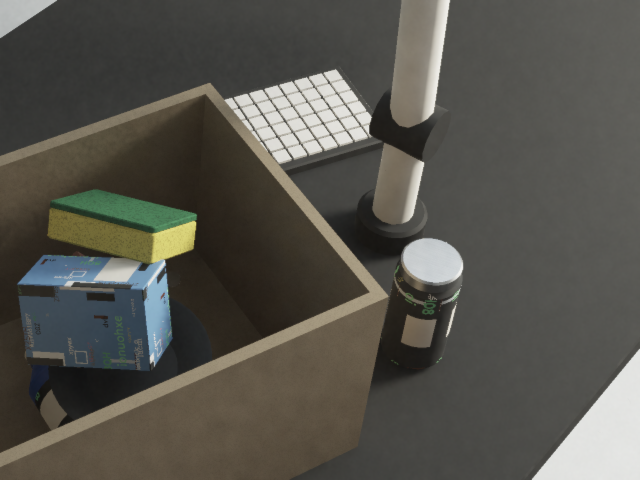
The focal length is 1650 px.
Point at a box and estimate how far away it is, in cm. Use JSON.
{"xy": [95, 312], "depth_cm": 139.0}
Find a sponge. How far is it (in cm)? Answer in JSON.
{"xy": [122, 226], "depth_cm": 142.2}
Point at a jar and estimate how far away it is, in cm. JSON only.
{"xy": [422, 303], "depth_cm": 155.1}
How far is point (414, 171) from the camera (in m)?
1.66
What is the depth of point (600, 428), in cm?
276.9
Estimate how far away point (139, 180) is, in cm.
157.8
